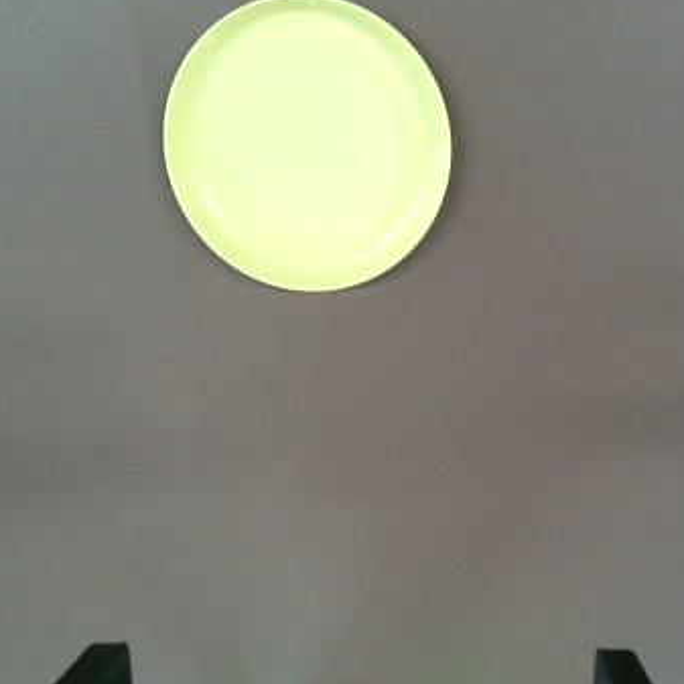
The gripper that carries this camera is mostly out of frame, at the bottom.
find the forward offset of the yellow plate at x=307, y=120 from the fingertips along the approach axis Close to 0.373 metres.
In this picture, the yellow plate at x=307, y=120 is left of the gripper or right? Looks like left.
